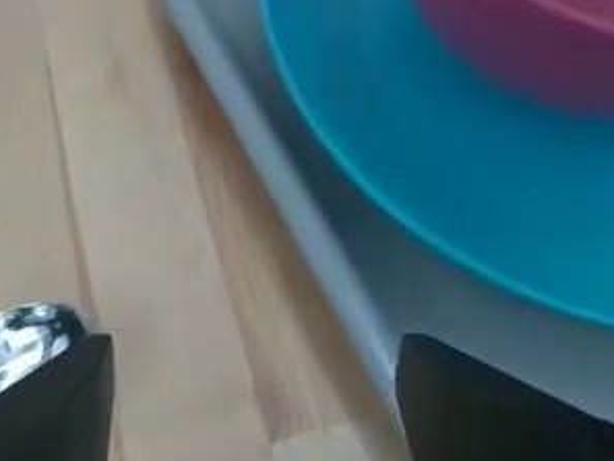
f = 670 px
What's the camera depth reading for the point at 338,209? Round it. 23 centimetres
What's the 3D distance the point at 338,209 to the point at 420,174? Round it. 3 centimetres
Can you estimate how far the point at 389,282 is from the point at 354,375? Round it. 3 centimetres
